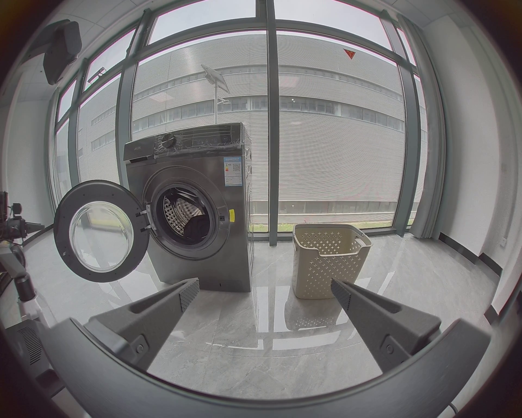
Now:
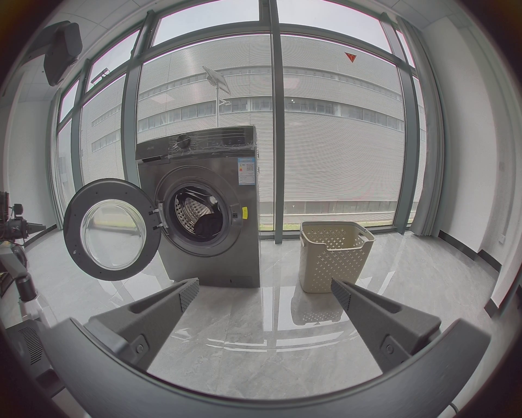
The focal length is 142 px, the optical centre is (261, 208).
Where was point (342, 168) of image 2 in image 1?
[340, 167]
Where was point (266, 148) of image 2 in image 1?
[263, 148]
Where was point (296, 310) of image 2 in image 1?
[289, 316]
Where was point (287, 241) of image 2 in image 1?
[282, 243]
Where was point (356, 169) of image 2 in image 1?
[354, 169]
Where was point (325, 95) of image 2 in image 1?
[322, 92]
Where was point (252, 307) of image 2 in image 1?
[241, 312]
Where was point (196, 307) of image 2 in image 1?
[185, 311]
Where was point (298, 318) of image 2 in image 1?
[291, 324]
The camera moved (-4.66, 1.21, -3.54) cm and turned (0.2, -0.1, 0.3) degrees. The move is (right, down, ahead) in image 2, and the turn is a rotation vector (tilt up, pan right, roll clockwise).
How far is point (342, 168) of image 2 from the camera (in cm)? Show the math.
Same point in image 1: (340, 167)
Lens distortion: too large to triangulate
Depth ≈ 111.5 cm
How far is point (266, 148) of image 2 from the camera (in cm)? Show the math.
Same point in image 1: (263, 148)
Lens distortion: small
With the camera's turn undone = (263, 148) rotated by (-0.2, 0.1, -0.3) degrees = (263, 149)
Parallax in x = 263 − 266 = -3 px, too small to triangulate
Depth ≈ 110.2 cm
